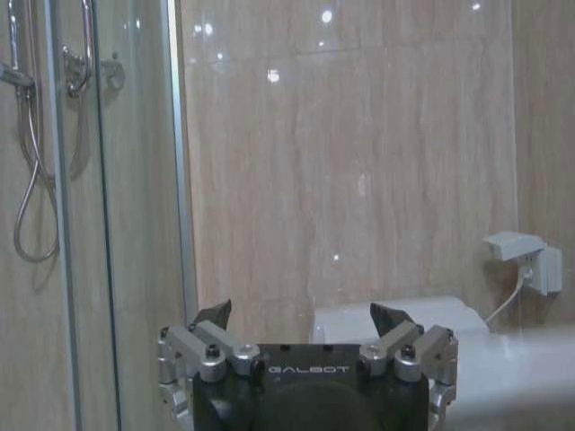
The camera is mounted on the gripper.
**What's the range from the camera to pixel (x=25, y=222)?**
98.4 centimeters

**If I'm looking through this camera, how far away is pixel (x=135, y=323)?**
72.5 centimeters

**Determine whether pixel (x=20, y=185) is positioned farther from the camera than pixel (x=67, y=112). True or false?**
true

**I want to know how far pixel (x=130, y=331) is from the camera.**
70.5 centimeters

**What margin of depth does pixel (x=342, y=205) have over pixel (x=110, y=153)?**
30.8 centimeters

